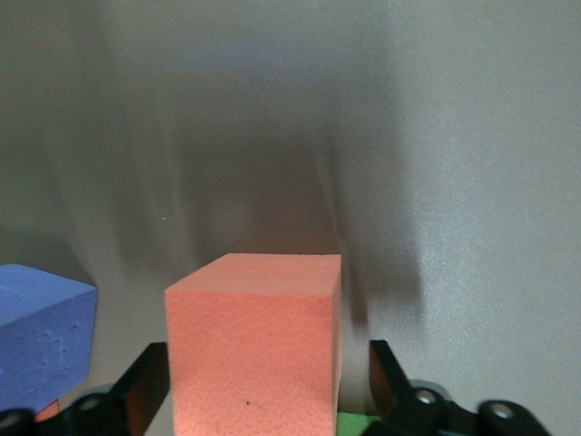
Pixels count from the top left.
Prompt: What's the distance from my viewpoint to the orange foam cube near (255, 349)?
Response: About 11.9 cm.

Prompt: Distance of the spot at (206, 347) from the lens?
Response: About 12.2 cm.

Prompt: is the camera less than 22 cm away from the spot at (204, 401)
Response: Yes.

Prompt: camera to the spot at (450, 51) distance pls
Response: About 15.1 cm.

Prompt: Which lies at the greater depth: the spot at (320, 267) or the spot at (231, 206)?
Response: The spot at (231, 206).

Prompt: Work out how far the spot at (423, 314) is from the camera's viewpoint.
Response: About 16.7 cm.

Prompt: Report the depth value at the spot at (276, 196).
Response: About 17.2 cm.

